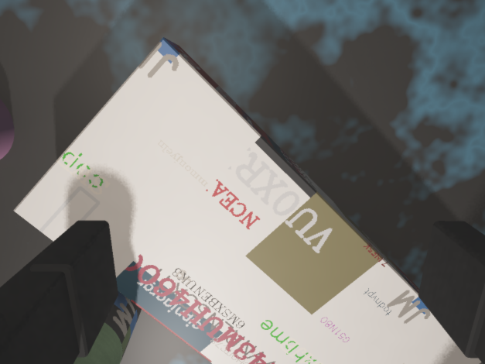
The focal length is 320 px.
Side offset from my fingertips to the box @ (235, 238) in cm? Answer: Left by 1.0 cm
tcp to the box @ (235, 238) along the approach axis, how far
Use cm. Answer: About 6.4 cm
Quick sanity check: is the point at (70, 60) closer than 9 cm to the end effector tips? (Y/N) Answer: N
Compute the x-y correction (end-effector frame, no approach) needed to point the gripper at the point at (224, 69). Use cm. Answer: Left by 1.6 cm, up by 5.2 cm
